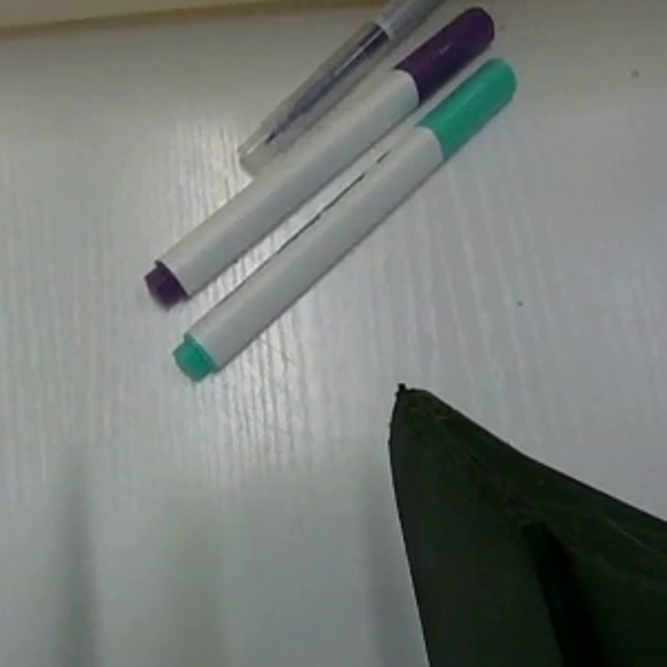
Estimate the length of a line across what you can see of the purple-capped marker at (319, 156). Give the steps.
True size: about 12.4 cm
Opposite edges: (153, 295), (488, 16)
Size in pixels = sqrt((488 - 153)^2 + (295 - 16)^2) = 436 px
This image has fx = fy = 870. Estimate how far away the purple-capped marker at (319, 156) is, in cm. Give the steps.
Distance = focal length * true size / size in pixels = 870 * 12.4 / 436 = 24.7 cm
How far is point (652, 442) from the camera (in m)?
0.225
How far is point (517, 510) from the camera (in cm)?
9.1
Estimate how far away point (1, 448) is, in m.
0.236
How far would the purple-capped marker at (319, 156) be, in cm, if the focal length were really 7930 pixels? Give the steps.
Distance = focal length * true size / size in pixels = 7930 * 12.4 / 436 = 225.5 cm
